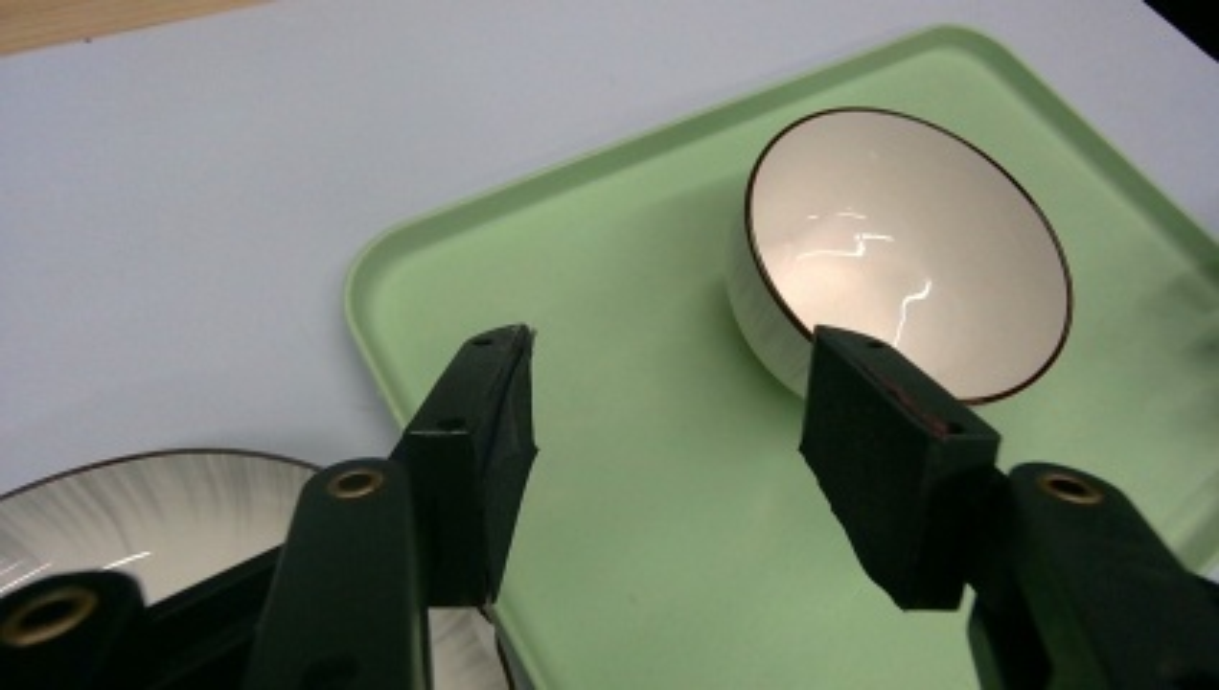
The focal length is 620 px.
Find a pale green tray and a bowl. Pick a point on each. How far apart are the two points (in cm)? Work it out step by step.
Pale green tray: pixel (688, 582), depth ≈ 20.9 cm
Bowl: pixel (895, 245), depth ≈ 25.0 cm
Offset across the image ≈ 14.9 cm
Depth offset = 25.0 − 20.9 = 4.1 cm
Total distance = √(offset across the image² + depth offset²) = √(14.9² + 4.1²) = 15.5 cm
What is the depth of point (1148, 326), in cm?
29.2
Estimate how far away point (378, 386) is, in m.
0.222
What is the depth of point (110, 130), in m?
0.248
